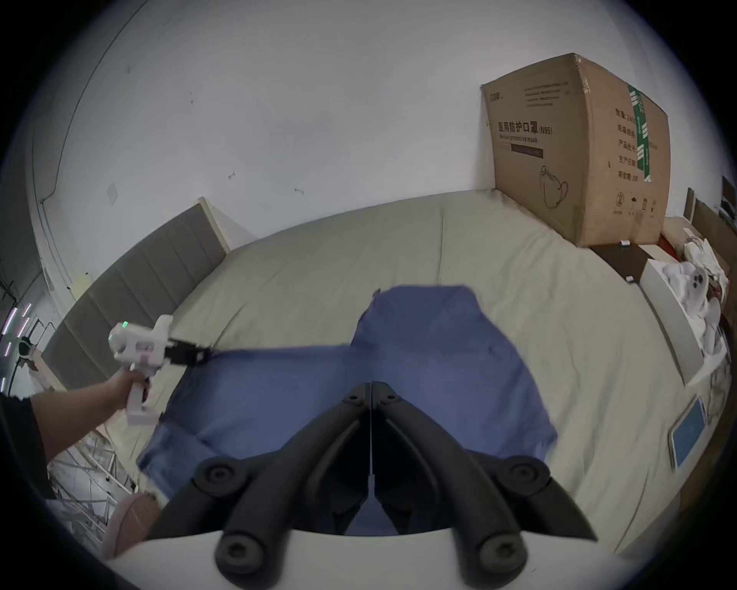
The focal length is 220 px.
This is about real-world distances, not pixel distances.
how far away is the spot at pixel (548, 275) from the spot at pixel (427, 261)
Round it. 27cm
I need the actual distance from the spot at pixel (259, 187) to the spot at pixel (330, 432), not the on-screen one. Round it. 118cm
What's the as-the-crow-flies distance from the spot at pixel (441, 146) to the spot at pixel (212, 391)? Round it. 112cm
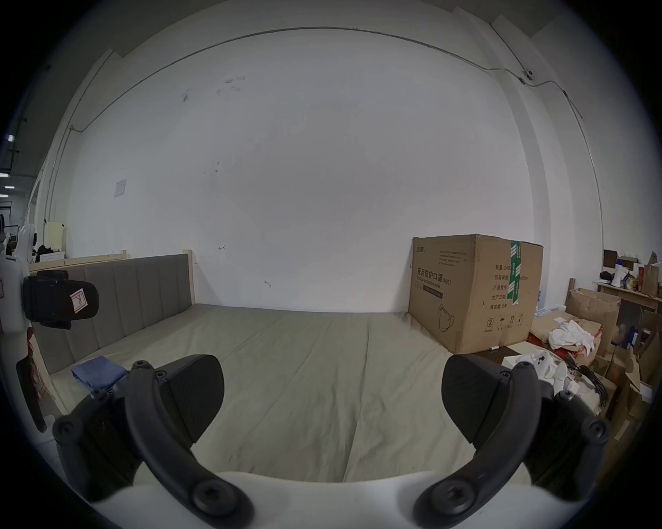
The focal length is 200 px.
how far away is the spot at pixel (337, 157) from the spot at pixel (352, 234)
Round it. 51cm
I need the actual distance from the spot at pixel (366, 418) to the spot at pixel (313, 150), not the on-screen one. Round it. 137cm
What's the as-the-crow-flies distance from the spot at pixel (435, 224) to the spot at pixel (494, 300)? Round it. 71cm
